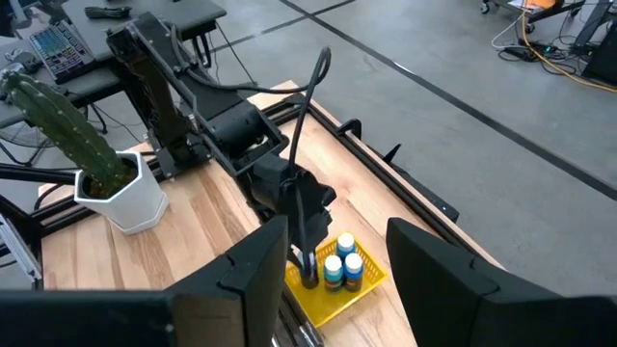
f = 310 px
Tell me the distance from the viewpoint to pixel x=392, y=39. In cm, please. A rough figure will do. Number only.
296
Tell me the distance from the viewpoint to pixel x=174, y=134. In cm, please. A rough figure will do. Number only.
74
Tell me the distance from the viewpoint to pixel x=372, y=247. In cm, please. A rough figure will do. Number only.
63
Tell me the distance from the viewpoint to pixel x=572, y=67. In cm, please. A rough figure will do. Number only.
240
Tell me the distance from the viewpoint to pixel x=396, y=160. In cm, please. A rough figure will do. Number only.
195
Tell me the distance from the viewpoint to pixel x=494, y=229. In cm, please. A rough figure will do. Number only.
158
